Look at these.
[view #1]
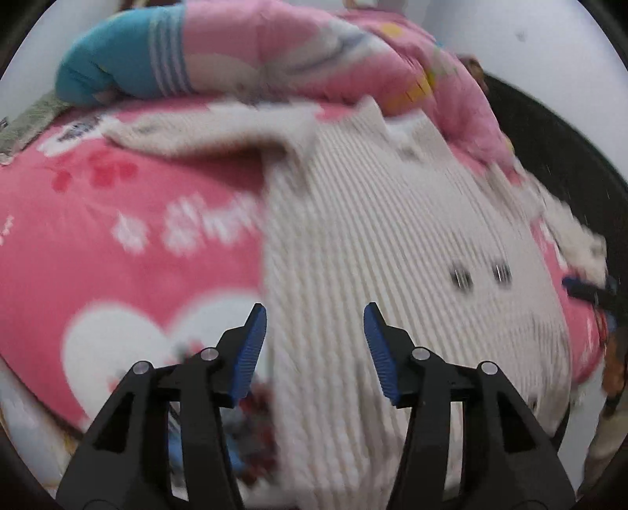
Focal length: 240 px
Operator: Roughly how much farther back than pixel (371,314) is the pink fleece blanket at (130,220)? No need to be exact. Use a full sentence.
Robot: The front-to-back separation from pixel (371,314) back to the pink fleece blanket at (130,220) is 8 centimetres.
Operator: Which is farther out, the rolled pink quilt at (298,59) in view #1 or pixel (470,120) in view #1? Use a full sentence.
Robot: Seen from the camera, of the rolled pink quilt at (298,59) in view #1 and pixel (470,120) in view #1 the further one is pixel (470,120) in view #1.
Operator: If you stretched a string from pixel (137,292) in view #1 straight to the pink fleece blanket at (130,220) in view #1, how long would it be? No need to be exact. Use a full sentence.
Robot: Going straight from pixel (137,292) in view #1 to the pink fleece blanket at (130,220) in view #1 covers 9 centimetres.
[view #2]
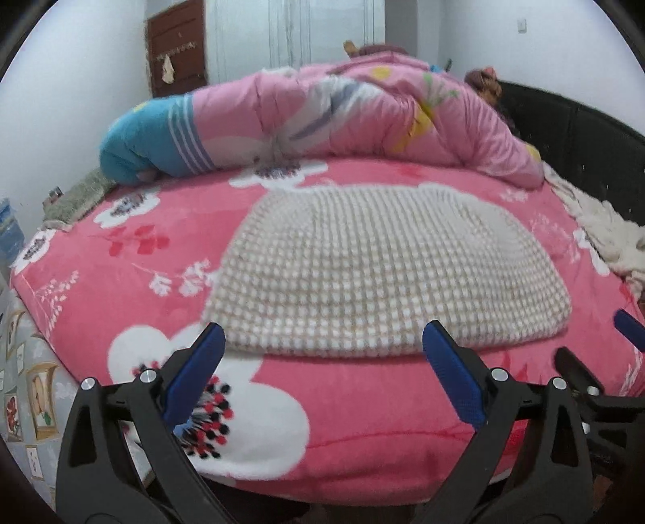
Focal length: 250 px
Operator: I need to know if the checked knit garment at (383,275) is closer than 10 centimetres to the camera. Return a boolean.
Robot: False
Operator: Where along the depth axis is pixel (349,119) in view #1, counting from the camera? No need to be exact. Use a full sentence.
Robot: The estimated depth of pixel (349,119) in view #1 from the camera is 42 centimetres.
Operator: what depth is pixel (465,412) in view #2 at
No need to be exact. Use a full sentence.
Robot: Relative to the camera, pixel (465,412) in view #2 sits at a depth of 6 centimetres.
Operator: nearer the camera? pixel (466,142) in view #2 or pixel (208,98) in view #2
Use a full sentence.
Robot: Depth-wise, of pixel (466,142) in view #2 and pixel (208,98) in view #2, the nearer is pixel (208,98) in view #2.
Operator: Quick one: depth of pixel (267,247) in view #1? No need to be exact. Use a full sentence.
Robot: Relative to the camera, pixel (267,247) in view #1 sits at a depth of 19 centimetres.
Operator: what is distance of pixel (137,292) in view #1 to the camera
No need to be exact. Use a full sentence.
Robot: The image puts pixel (137,292) in view #1 at a depth of 15 centimetres.
